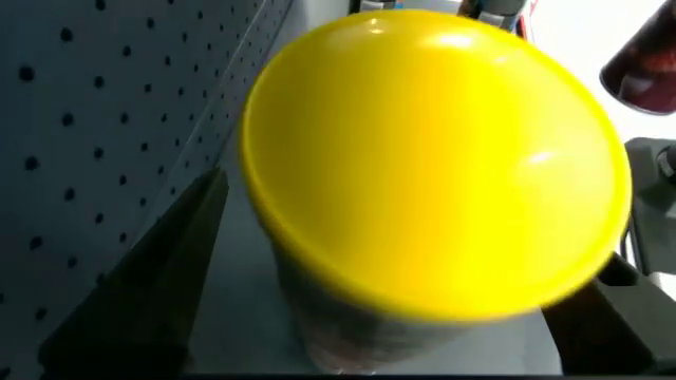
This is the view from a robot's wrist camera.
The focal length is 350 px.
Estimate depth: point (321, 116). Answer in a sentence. I'd estimate 6.1 centimeters.
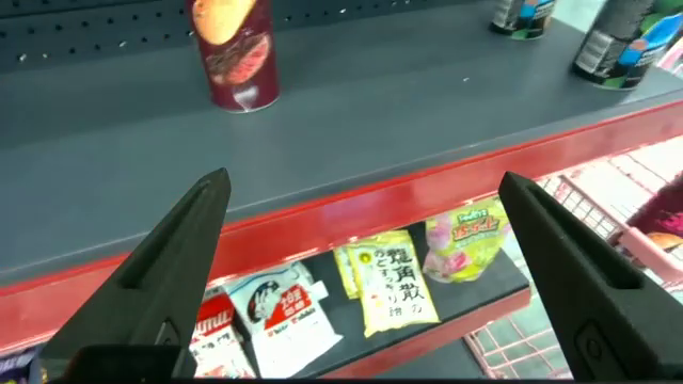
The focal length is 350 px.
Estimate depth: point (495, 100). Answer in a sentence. I'd estimate 33.6 centimeters.
